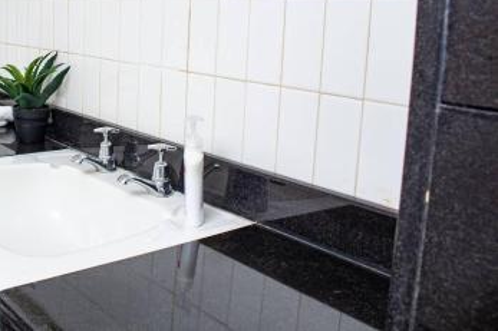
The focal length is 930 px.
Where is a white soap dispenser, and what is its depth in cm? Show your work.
Location: (193, 175)
Edges: (193, 116), (194, 227)
Apparent span = √((194 − 193)² + (227 − 116)²) = 111 px
Actual span ≈ 18.6 cm
Depth = focal length × actual span / apparent span = 930 × 18.6 / 111 = 155.8 cm
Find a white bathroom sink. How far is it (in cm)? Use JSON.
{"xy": [27, 222], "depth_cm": 182.1}
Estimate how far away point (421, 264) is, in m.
1.01
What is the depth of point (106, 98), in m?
1.98
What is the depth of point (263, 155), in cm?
158.9
